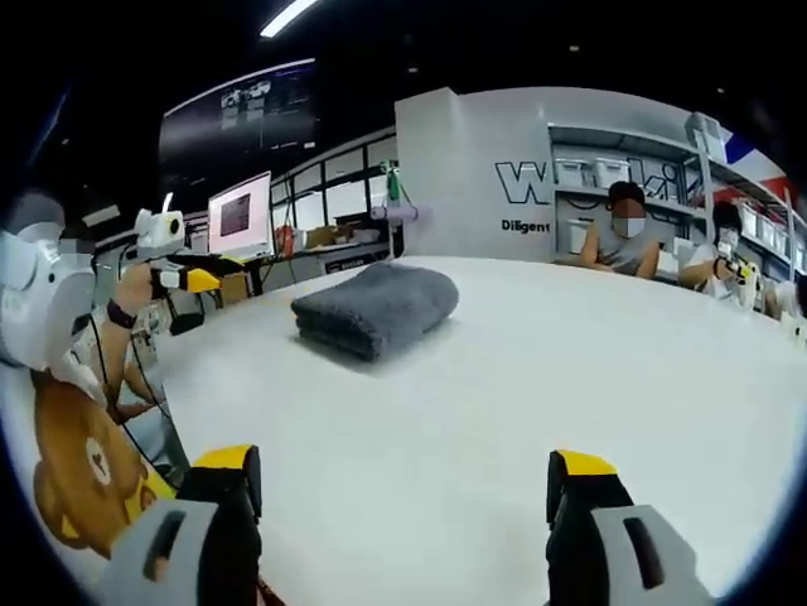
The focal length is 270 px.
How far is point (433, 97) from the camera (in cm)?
211.9
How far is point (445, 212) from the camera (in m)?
2.597
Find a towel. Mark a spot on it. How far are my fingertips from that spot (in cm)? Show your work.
Where the fingertips would meet: pixel (427, 432), depth ≈ 12.8 cm
Towel: pixel (375, 306), depth ≈ 32.8 cm
Forward = object depth - fingertip depth = 32.8 - 12.8 = 20.0 cm
Right of the fingertips ≈ -4.9 cm
Down from the fingertips ≈ -7.8 cm
Straight-line distance = sqrt(forward^2 + right^2 + down^2) = sqrt(20.0^2 + (-4.9)^2 + (-7.8)^2) = 22.0 cm
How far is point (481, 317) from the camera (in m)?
0.430
